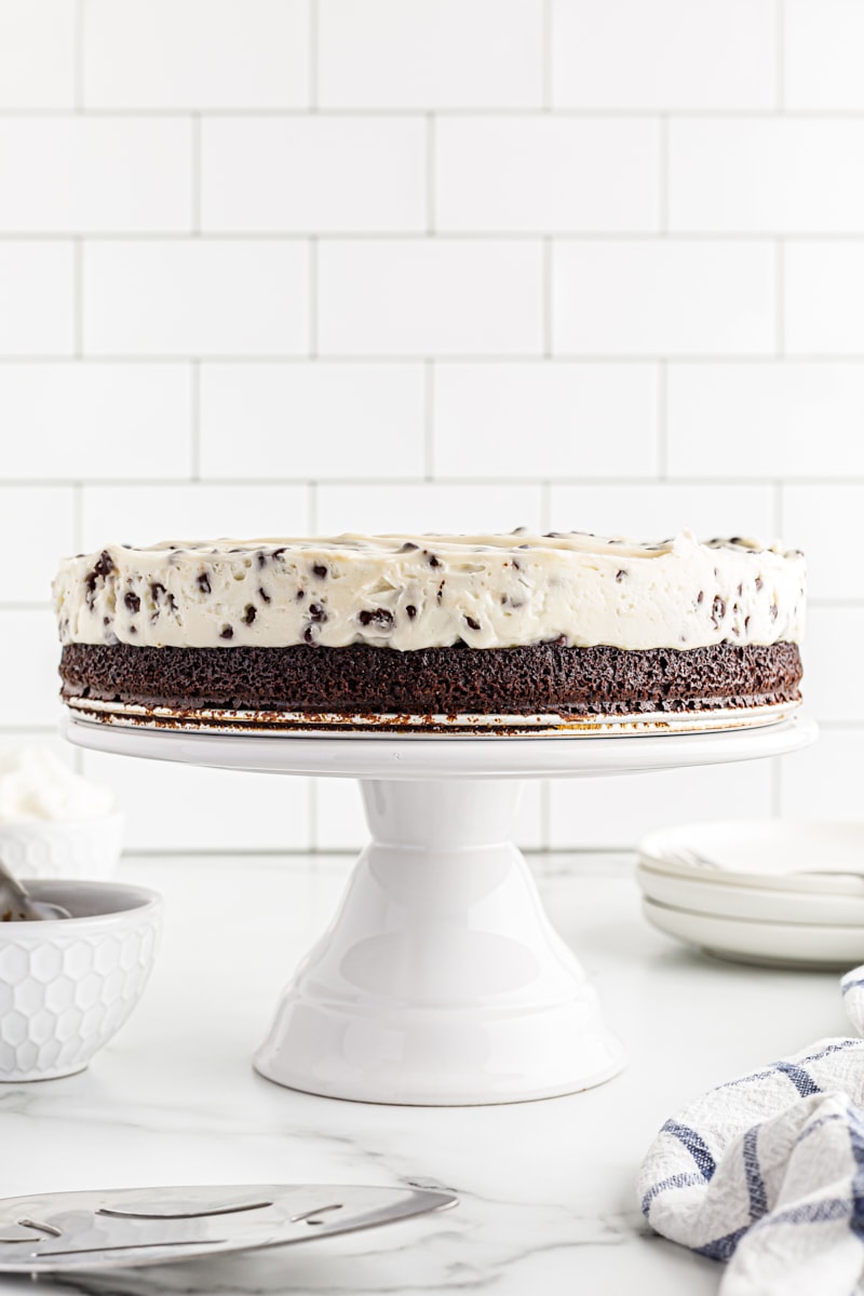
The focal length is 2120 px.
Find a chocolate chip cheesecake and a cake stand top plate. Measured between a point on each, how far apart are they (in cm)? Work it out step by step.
Chocolate chip cheesecake: at (432, 629), depth ≈ 65.5 cm
Cake stand top plate: at (448, 750), depth ≈ 64.5 cm
Offset across the image ≈ 3.7 cm
Depth offset = 65.5 − 64.5 = 1.0 cm
Straight-line distance = √(offset across the image² + depth offset²) = √(3.7² + 1.0²) = 3.8 cm
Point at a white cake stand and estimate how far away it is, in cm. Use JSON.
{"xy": [440, 913], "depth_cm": 73.8}
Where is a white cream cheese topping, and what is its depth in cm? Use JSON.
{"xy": [432, 591], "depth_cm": 65.4}
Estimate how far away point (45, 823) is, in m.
0.935
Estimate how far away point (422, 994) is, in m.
0.726
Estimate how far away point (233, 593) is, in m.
0.668
